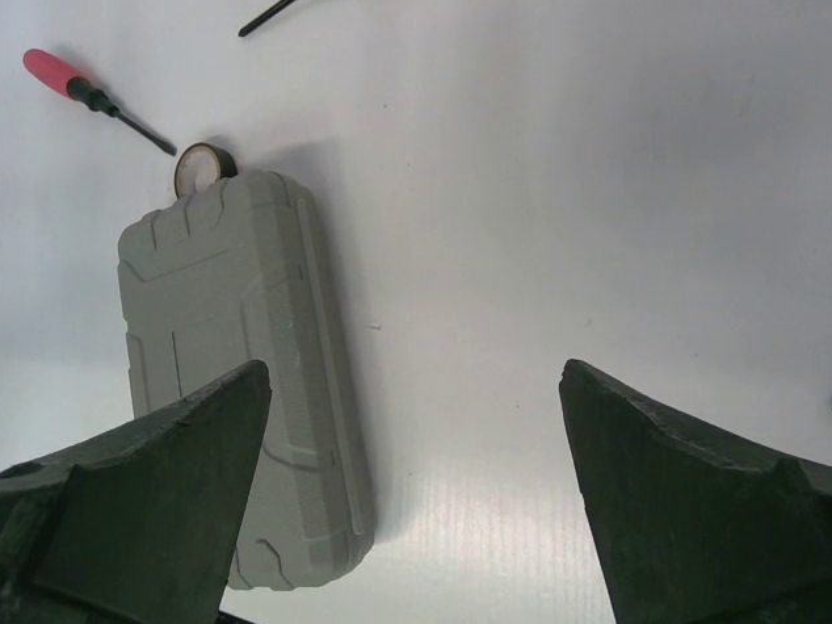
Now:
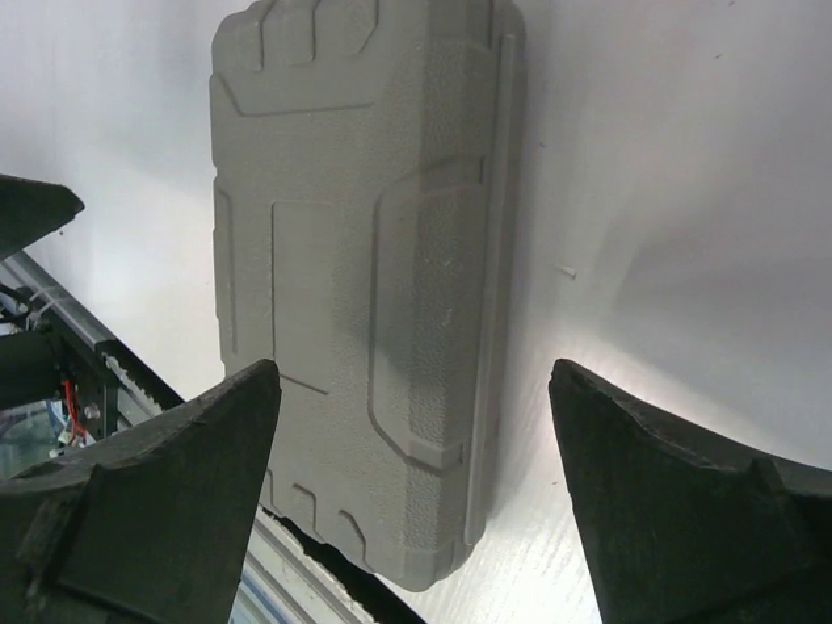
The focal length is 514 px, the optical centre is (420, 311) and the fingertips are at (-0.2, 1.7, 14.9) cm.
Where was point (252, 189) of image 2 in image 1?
[156, 327]
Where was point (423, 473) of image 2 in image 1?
[306, 473]
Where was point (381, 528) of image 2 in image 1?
[287, 534]
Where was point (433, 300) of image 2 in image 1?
[286, 350]
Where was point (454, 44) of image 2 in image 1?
[267, 207]
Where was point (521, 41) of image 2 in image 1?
[310, 202]
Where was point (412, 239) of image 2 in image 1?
[266, 317]
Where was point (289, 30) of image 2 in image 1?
[171, 224]
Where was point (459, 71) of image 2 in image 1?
[273, 220]
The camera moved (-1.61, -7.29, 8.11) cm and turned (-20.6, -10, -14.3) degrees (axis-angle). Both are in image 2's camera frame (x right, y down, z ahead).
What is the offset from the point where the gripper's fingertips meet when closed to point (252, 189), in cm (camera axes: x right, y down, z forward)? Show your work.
In image 1: (156, 327)
Lens distortion: small
With the camera's turn undone = (156, 327) rotated by (20.6, 10, 14.3) degrees = (273, 86)
Disparity in y = 86 − 189 = -103 px
Pixels from centre = 86 − 311 = -225 px
Depth = (focal length × move down − pixels from centre × move ahead) ÷ disparity = (514 × (-7.29) − (-225) × 8.11) ÷ (-103) = (-3747.06 − (-1824.75)) ÷ (-103) = -1922.31 ÷ (-103) = 18.7 cm
Right of the camera = (x − centre x) × depth ÷ focal length = (252 − 420) × 18.7 ÷ 514 = -6.1 cm
Down from the camera = (y − centre y) × depth ÷ focal length = (189 − 311) × 18.7 ÷ 514 = -4.4 cm
From the fingertips = (right, down, depth) − fingertips = (-6.1, -4.4, 18.7) − (-0.2, 1.7, 14.9) = (-5.9, -6.1, 3.8) cm
Is that point where the fingertips would close? no
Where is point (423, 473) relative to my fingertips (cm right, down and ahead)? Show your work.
In image 1: (306, 473)
Lens distortion: small
With the camera's turn undone = (306, 473) rotated by (20.6, 10, 14.3) degrees = (388, 263)
Disparity in y = 263 − 473 = -210 px
Pixels from centre = 263 − 311 = -48 px
Depth = (focal length × move down − pixels from centre × move ahead) ÷ disparity = (514 × (-7.29) − (-48) × 8.11) ÷ (-210) = (-3747.06 − (-389.28)) ÷ (-210) = -3357.78 ÷ (-210) = 16.0 cm
Right of the camera = (x − centre x) × depth ÷ focal length = (423 − 420) × 16.0 ÷ 514 = 0.1 cm
Down from the camera = (y − centre y) × depth ÷ focal length = (473 − 311) × 16.0 ÷ 514 = 5.0 cm
From the fingertips = (right, down, depth) − fingertips = (0.1, 5.0, 16.0) − (-0.2, 1.7, 14.9) = (0.3, 3.3, 1.1) cm
Is that point where the fingertips would close? no
